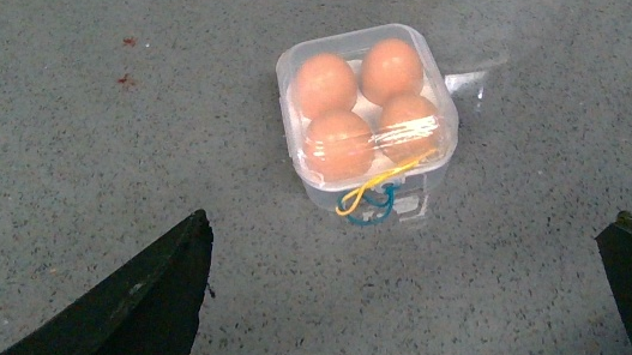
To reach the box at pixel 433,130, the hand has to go right.
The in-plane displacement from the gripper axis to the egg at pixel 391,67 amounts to 0.4 in right and 1.8 in down.
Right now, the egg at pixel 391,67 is 8.0 in from the gripper tips.
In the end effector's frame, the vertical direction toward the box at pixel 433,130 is down.
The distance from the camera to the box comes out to 10.6 in.
